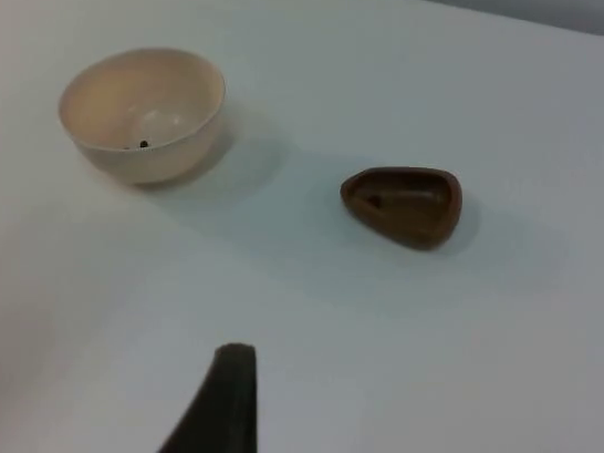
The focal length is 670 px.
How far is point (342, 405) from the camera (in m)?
0.443
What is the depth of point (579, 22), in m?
0.742
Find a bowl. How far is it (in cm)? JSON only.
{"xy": [141, 112], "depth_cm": 65.5}
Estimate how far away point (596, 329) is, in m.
0.466
